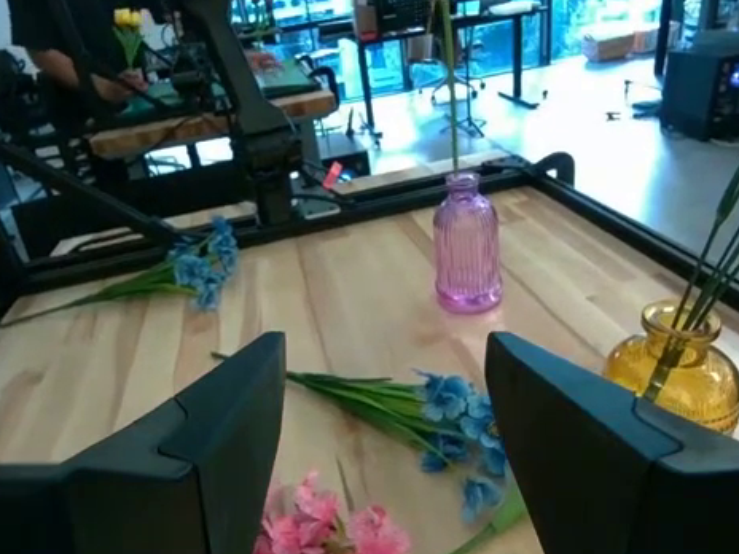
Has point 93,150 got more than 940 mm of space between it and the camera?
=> Yes
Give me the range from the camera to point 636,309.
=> ~47.4 cm
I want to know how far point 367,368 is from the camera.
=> ~45.0 cm
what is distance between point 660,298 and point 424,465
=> ~28.7 cm
